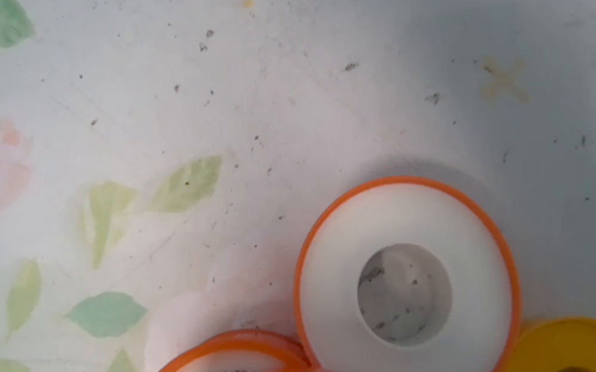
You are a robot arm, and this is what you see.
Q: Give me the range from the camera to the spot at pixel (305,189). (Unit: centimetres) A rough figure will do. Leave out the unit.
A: 16
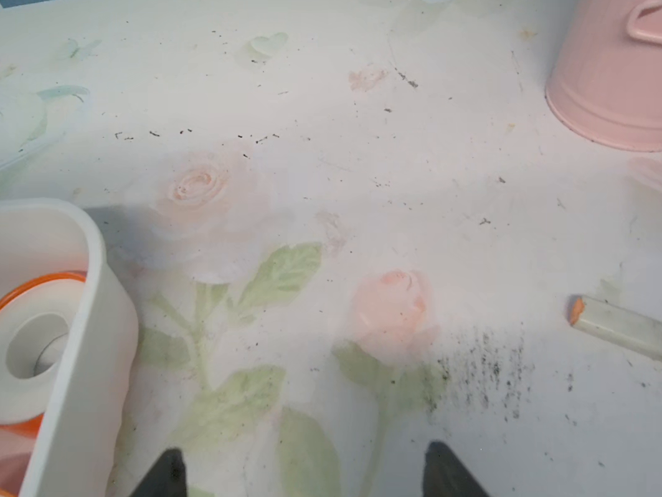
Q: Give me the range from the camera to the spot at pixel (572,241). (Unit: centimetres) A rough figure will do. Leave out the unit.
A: 24
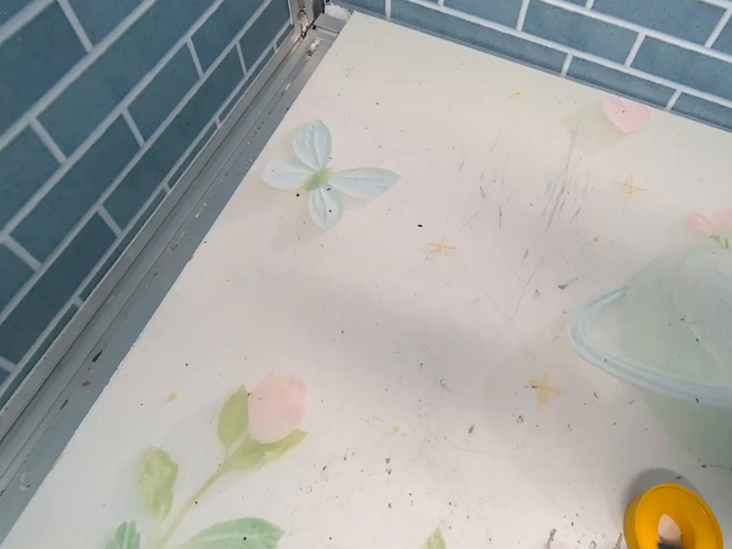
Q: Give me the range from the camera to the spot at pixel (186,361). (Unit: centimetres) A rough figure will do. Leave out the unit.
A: 34
